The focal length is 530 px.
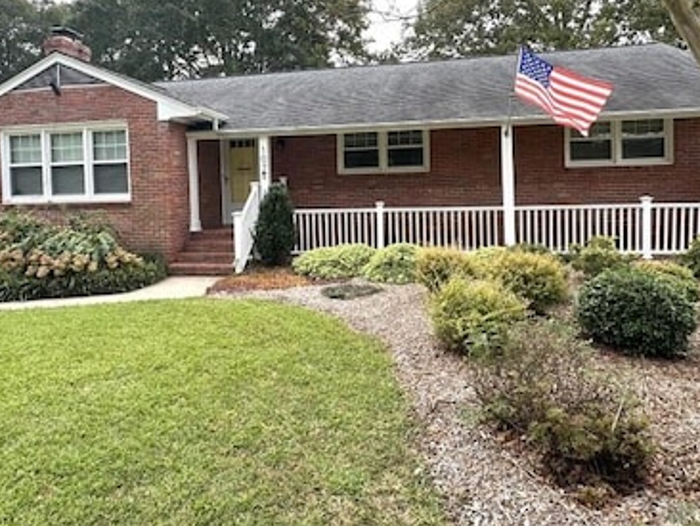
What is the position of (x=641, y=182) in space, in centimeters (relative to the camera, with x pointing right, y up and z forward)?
(612, 174, 1120)

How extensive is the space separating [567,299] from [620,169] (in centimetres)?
605

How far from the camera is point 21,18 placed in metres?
36.7

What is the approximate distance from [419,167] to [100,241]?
6.84 metres

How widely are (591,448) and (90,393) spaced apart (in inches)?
148

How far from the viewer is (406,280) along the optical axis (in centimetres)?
900

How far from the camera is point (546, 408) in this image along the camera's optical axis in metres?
3.53

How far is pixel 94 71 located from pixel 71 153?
179 cm

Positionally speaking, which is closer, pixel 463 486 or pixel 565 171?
pixel 463 486

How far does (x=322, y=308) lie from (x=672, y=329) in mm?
4141

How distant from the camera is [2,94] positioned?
10.6 m

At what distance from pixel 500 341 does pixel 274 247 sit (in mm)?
6657

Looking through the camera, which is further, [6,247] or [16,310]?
[6,247]

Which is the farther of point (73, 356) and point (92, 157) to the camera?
point (92, 157)

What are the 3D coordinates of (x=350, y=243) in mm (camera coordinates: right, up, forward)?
(6, 442, 10915)

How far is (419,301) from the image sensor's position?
762 centimetres

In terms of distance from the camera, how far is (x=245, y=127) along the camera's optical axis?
11007mm

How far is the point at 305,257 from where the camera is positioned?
10.1 m

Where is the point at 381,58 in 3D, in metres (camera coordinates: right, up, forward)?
(1.76, 11.62, 28.85)

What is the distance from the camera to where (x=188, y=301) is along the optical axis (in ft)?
25.7

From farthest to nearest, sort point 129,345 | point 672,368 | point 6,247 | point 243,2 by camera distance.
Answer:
point 243,2, point 6,247, point 129,345, point 672,368

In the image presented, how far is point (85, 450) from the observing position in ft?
12.0

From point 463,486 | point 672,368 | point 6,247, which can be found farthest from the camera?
point 6,247
